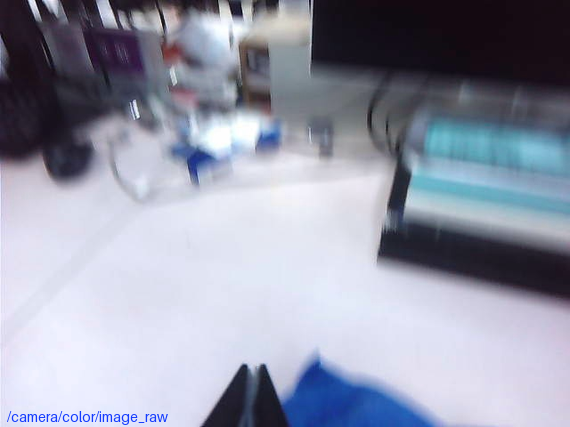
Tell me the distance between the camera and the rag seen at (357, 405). Approx. 28.7 cm.
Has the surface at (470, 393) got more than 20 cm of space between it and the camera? Yep.
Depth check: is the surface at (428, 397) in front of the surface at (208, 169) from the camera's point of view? Yep.
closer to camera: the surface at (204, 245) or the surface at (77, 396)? The surface at (77, 396).
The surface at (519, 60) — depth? Approx. 39.2 cm.
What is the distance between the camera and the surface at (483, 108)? Approx. 54.2 cm.
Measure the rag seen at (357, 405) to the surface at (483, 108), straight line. Approx. 42.8 cm.
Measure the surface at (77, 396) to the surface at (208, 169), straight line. Approx. 34.1 cm.
